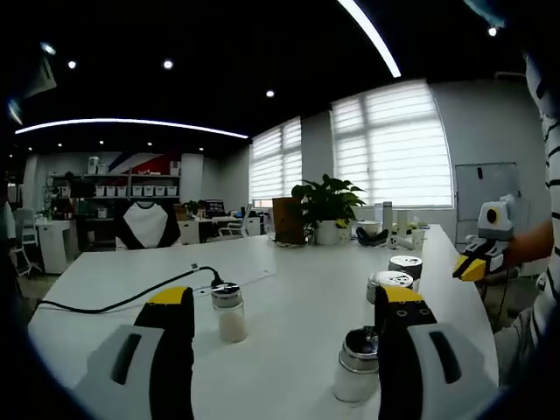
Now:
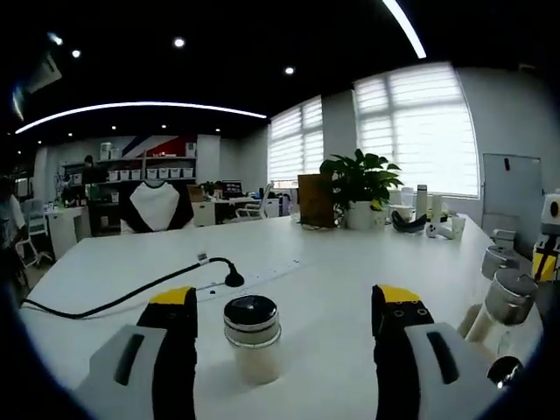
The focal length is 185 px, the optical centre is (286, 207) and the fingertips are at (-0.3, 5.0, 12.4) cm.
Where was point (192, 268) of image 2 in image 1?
[186, 274]
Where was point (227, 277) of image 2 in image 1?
[213, 282]
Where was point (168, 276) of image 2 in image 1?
[164, 282]
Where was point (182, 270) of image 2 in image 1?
[176, 277]
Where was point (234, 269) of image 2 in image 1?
[218, 276]
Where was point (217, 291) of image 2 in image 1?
[205, 291]
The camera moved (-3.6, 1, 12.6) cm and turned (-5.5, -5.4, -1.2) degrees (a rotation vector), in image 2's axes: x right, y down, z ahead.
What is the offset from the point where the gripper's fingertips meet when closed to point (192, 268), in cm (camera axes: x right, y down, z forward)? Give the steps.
In image 1: (186, 274)
Lens distortion: too large to triangulate
Estimated depth ≈ 26.5 cm
Right of the camera ≈ -15.4 cm
Down from the camera ≈ 9.9 cm
Offset = (right, down, depth) - fingertips = (-15.4, 9.9, 26.5) - (-0.3, 5.0, 12.4) = (-15.1, 4.9, 14.1) cm
Between the fingers? no
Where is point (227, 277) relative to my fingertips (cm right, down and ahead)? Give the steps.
In image 1: (213, 282)
Lens distortion: too large to triangulate
Estimated depth ≈ 31.5 cm
Right of the camera ≈ -10.9 cm
Down from the camera ≈ 13.0 cm
Offset = (right, down, depth) - fingertips = (-10.9, 13.0, 31.5) - (-0.3, 5.0, 12.4) = (-10.6, 8.0, 19.1) cm
Between the fingers? no
